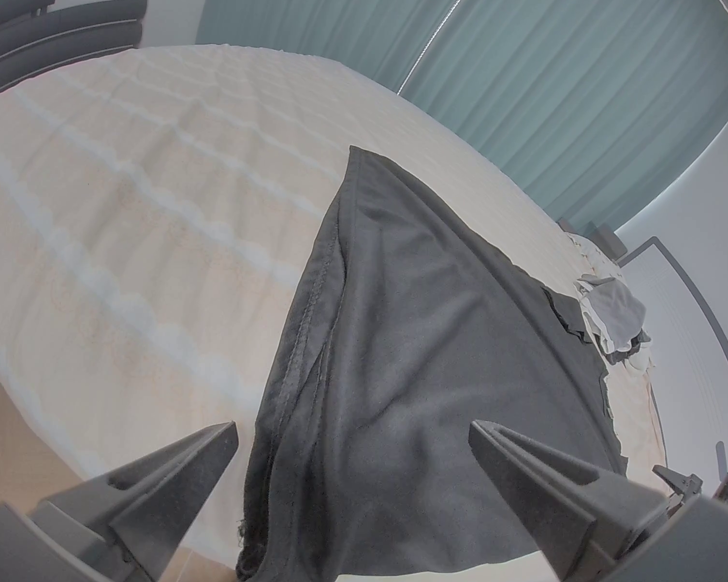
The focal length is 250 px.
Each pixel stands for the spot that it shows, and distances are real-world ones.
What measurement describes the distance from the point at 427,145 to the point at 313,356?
2.041ft

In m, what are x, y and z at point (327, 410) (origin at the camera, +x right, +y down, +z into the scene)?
(-0.018, 0.061, 0.119)

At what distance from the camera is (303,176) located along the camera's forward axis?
0.783ft

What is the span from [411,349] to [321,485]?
0.101m

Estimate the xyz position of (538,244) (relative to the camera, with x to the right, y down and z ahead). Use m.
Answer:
(0.469, -0.130, 0.596)

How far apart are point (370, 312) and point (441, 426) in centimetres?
8.8

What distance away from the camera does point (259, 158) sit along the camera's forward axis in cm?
22.3

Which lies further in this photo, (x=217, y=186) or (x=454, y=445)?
(x=217, y=186)

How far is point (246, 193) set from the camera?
0.614 feet

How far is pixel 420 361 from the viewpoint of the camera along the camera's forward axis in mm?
166

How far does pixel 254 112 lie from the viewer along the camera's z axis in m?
0.274

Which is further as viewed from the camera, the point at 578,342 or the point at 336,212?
the point at 578,342

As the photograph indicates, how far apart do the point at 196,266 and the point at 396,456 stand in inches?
6.18

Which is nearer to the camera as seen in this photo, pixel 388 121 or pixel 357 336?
pixel 357 336

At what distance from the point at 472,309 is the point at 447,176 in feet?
1.186

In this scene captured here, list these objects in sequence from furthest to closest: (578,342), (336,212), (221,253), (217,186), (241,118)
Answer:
(578,342) > (241,118) > (336,212) > (217,186) > (221,253)

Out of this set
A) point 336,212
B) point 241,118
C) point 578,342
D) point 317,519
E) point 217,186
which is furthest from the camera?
point 578,342

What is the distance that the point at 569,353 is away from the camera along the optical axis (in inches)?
12.35

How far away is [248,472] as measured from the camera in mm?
87

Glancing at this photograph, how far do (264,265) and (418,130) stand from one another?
692mm

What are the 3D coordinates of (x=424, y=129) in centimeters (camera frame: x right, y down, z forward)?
(19.2, -51.0, 71.0)

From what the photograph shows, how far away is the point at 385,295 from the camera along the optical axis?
18.2 centimetres

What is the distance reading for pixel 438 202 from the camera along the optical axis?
33.4 cm
